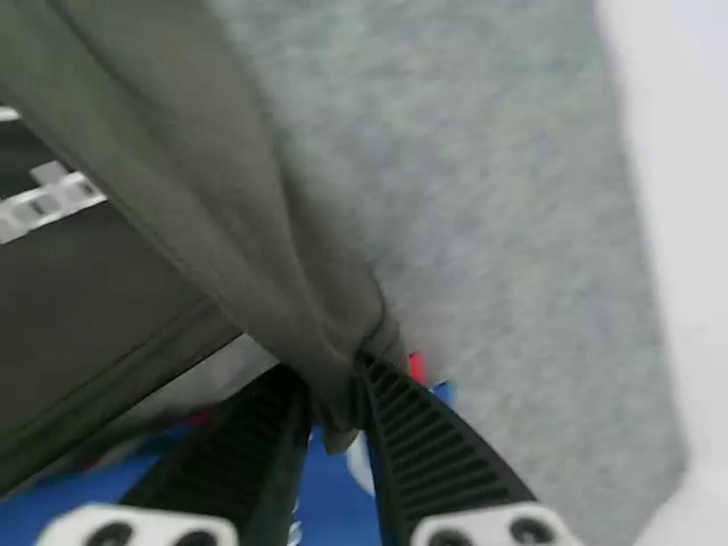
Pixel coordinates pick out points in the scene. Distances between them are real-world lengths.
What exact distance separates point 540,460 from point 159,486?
0.35 m

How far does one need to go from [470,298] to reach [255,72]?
0.17m

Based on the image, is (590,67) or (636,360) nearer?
(590,67)

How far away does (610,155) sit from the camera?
354 mm

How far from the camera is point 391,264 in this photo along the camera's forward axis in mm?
259

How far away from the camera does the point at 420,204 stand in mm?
263

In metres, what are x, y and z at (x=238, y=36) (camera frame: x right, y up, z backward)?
(-0.051, 0.089, -0.193)

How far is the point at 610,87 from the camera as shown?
0.34m

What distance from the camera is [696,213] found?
1.232 ft

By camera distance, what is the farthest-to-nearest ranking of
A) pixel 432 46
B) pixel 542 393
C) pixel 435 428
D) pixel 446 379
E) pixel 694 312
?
1. pixel 694 312
2. pixel 542 393
3. pixel 446 379
4. pixel 432 46
5. pixel 435 428

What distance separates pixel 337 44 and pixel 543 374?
0.26 m

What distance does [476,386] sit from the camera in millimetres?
317

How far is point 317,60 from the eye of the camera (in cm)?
21.4

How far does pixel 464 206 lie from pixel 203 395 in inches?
6.53

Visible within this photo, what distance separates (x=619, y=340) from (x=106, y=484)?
375mm

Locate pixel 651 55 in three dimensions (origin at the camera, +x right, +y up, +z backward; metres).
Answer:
(0.176, 0.139, -0.327)

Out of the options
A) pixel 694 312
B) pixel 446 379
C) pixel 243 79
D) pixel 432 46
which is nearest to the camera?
pixel 243 79

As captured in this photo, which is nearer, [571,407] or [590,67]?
[590,67]

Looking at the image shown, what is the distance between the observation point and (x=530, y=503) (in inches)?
3.13

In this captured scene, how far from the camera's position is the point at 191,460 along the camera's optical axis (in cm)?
8.7

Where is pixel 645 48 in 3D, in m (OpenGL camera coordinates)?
(0.172, 0.143, -0.326)

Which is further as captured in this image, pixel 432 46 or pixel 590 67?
pixel 590 67
